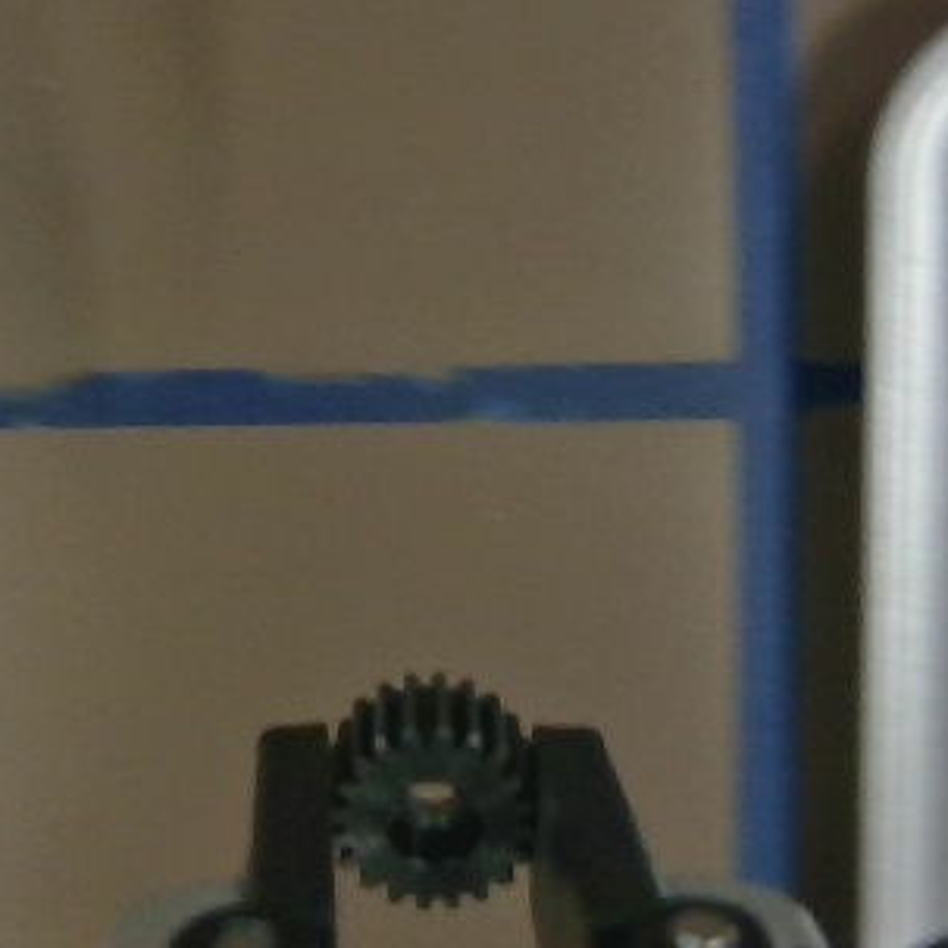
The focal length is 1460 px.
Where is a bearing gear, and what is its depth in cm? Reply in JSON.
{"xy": [430, 827], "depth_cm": 15.6}
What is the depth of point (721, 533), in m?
0.279
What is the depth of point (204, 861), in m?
0.302
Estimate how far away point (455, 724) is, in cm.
15.5
